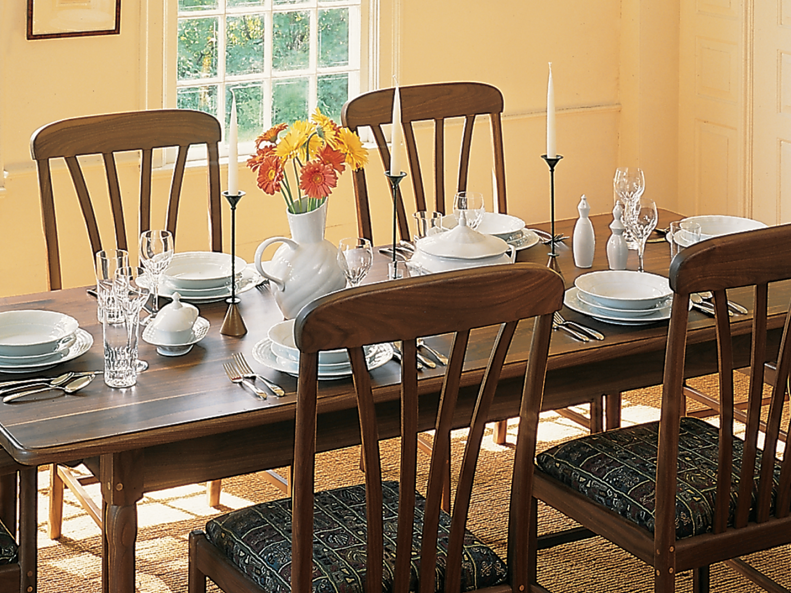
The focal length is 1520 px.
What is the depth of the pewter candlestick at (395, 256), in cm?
358.8
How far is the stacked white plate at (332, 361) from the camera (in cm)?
283.0
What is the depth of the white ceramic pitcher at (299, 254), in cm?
302.3
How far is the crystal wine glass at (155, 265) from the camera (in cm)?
305.7
